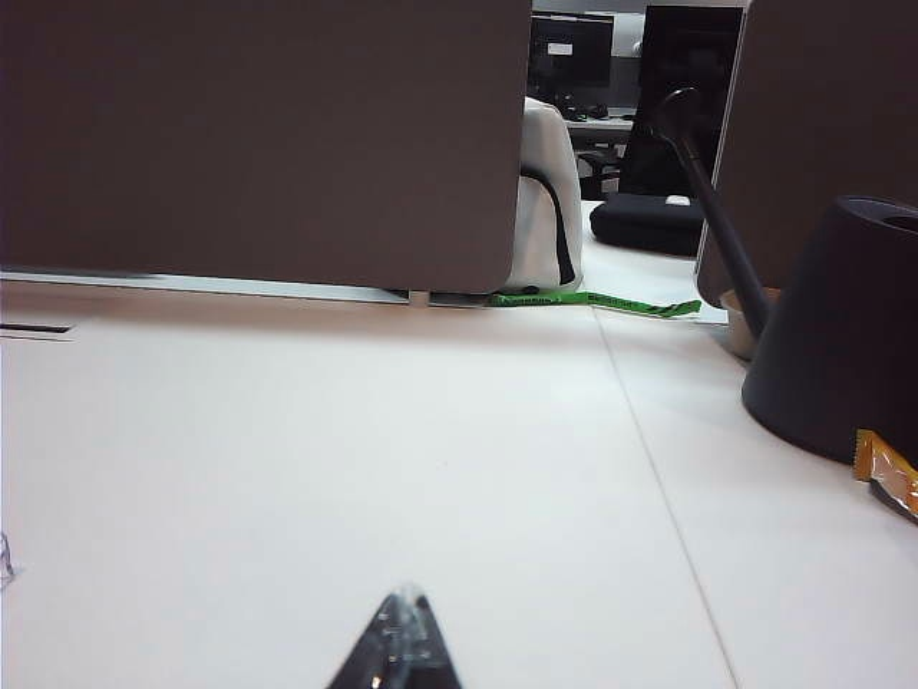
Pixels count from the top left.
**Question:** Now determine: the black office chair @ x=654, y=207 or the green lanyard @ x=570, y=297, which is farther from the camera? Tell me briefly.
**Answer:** It's the black office chair.

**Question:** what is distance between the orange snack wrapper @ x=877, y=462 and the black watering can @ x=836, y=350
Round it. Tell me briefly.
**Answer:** That's roughly 8 cm.

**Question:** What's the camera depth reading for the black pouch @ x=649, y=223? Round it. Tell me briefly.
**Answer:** Approximately 100 cm.

